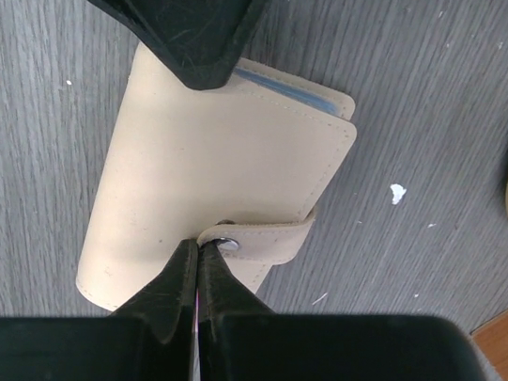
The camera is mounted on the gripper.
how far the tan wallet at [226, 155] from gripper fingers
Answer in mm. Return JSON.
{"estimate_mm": 38}
